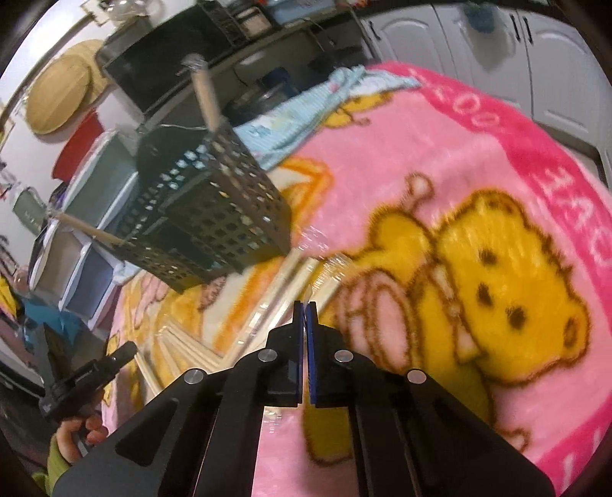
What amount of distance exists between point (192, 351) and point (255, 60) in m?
1.322

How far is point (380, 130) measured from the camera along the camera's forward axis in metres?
0.252

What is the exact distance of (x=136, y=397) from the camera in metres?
0.213

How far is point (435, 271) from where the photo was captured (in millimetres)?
139

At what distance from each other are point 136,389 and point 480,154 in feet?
1.586

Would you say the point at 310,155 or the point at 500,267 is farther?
the point at 310,155

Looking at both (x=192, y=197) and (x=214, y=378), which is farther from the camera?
(x=192, y=197)

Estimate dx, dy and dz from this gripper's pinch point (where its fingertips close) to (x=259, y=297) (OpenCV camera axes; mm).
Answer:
(-40, 5, 73)

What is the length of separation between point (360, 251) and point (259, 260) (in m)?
0.098

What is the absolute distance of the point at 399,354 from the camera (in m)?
0.123

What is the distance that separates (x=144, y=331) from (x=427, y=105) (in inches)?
20.23

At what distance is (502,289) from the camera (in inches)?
4.17

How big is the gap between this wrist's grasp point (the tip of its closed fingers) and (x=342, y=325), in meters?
0.037

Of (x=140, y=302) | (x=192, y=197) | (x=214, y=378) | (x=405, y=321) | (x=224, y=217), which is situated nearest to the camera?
(x=214, y=378)

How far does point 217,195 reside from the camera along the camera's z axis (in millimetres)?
155

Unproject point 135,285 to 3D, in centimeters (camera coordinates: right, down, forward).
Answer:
(-34.0, 7.0, 38.5)

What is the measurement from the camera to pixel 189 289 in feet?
0.878

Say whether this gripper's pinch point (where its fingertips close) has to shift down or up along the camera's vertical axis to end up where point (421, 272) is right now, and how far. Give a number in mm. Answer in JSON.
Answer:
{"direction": "up", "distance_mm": 22}

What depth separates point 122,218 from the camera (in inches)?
8.60

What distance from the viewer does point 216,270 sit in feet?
0.784

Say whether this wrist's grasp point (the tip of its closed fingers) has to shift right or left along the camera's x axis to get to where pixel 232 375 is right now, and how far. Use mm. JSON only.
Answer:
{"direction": "left", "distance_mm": 25}

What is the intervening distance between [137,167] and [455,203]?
0.312 meters

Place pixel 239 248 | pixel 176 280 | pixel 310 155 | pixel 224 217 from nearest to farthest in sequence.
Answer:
pixel 224 217
pixel 239 248
pixel 176 280
pixel 310 155

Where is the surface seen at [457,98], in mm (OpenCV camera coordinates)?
(202, -200, 209)

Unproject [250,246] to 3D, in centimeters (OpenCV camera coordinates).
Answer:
(-4.7, -0.5, 20.6)

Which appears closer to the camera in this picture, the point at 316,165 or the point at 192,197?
the point at 192,197

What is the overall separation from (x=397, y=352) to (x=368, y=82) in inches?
17.79
